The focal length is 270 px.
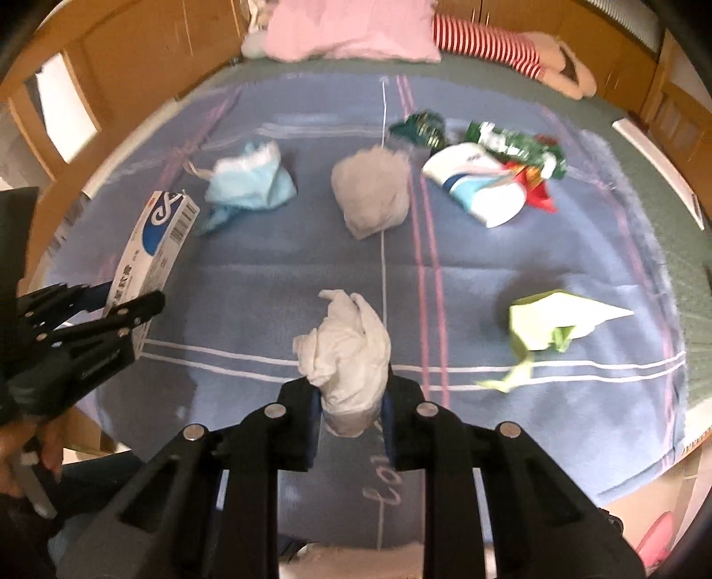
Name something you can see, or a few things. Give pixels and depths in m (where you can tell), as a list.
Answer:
- blue face mask (249, 182): 0.224 m
- grey wad (369, 196): 0.205 m
- pink pillow (351, 26)
- wooden headboard (133, 40)
- crumpled white tissue (345, 351): 0.097 m
- blue checked blanket (266, 276): 0.222 m

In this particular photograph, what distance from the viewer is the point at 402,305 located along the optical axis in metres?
0.206

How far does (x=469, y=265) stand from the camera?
0.220 metres

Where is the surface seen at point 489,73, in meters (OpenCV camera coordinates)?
(0.378, -0.598, 0.506)

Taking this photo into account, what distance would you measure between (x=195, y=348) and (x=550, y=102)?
879 mm

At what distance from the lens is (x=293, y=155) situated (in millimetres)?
300

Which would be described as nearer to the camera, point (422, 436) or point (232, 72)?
point (422, 436)

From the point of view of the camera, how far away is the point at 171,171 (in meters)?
0.312

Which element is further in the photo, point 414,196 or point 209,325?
point 414,196

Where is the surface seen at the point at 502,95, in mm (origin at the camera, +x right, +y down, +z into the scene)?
(328, -427, 420)

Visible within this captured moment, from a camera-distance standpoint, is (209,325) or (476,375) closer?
(476,375)

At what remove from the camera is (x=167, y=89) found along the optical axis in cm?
41.0

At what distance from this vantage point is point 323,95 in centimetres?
38.7

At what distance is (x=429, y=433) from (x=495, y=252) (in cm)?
20.5

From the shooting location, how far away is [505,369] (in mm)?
177

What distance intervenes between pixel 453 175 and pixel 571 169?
265 millimetres

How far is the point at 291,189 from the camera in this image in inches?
10.04

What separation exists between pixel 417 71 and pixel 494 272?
54.3 centimetres
